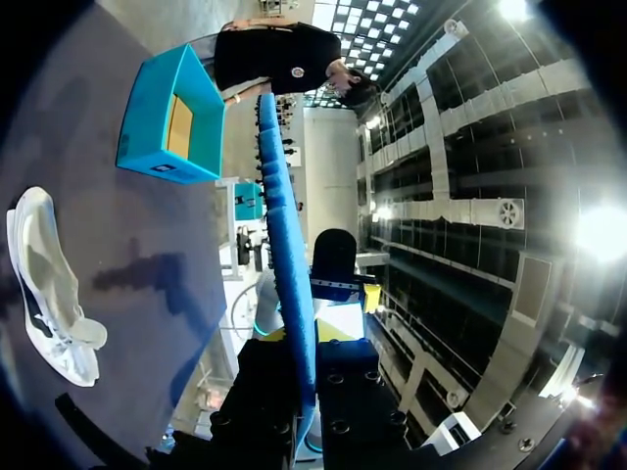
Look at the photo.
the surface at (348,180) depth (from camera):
773 centimeters
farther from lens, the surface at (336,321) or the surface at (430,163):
The surface at (430,163)
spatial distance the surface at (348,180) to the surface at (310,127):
262 centimeters
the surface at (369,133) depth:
744 centimeters
